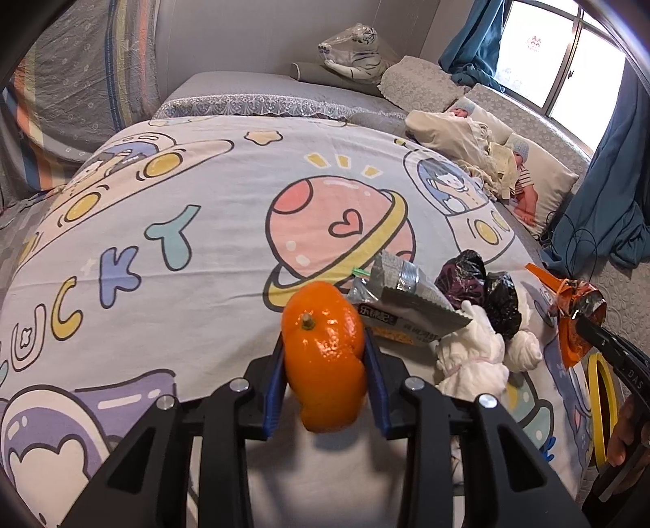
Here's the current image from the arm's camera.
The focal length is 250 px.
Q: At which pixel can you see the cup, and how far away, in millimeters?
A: Not visible.
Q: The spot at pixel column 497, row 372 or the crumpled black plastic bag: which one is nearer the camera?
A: spot at pixel column 497, row 372
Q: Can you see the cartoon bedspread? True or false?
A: True.
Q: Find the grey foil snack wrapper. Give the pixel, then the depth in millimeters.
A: column 400, row 301, 140mm
